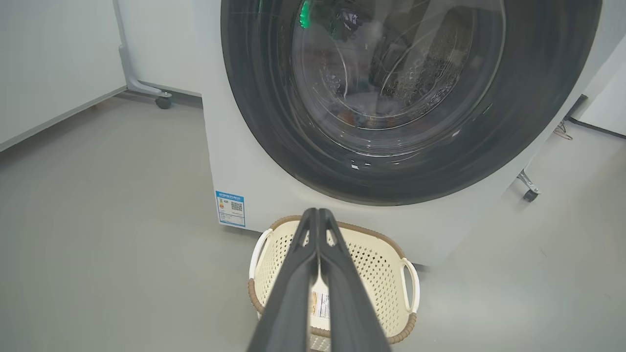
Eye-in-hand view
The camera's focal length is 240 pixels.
Q: From the camera, how far is the spot at (266, 28)?
A: 27.1 centimetres
Q: How far into the scene is the spot at (51, 327), counting from the camera?
A: 29.6 centimetres
Q: Please verify whether the lens is less than 26 centimetres from the spot at (392, 198). Answer yes or no.
A: no
Q: What distance is the spot at (325, 125) from the camera at?
A: 36.7 centimetres
Q: In this picture, how far from the camera is the spot at (318, 130)?
A: 36.0 centimetres
Q: Would you say the spot at (418, 135) sits under 50 centimetres away from the camera? Answer yes or no.
A: yes
